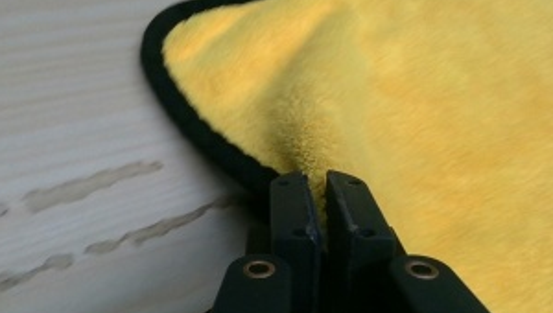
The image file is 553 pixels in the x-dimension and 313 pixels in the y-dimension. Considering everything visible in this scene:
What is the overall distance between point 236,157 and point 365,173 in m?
0.050

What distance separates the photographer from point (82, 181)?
5.51 inches

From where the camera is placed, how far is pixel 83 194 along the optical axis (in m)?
0.137

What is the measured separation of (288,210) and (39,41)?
0.144m

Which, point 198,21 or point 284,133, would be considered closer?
point 284,133

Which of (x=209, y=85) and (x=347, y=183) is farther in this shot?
(x=209, y=85)

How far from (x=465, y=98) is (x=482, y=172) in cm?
4.4

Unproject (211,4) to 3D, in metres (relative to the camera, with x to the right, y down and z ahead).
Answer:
(-0.032, -0.075, 0.201)

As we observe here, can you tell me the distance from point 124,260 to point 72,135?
0.053 m

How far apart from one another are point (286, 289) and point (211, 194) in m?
0.086

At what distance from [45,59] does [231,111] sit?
7.9cm

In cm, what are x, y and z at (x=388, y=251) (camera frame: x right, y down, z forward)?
(2.2, 1.9, 7.7)

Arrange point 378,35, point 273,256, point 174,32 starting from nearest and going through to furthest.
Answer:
point 273,256
point 174,32
point 378,35

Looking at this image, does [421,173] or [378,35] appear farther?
[378,35]

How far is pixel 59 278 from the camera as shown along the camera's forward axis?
12.1 cm

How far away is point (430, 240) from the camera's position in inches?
6.05

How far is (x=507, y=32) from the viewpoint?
0.241 meters

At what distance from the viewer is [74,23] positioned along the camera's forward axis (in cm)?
18.0

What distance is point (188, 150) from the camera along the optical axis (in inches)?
6.10

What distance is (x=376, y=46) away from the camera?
21.0cm

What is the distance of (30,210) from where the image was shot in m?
0.131

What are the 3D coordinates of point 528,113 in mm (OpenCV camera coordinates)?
(131, -22, 207)

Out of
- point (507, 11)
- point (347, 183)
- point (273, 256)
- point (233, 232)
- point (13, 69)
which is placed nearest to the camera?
point (273, 256)
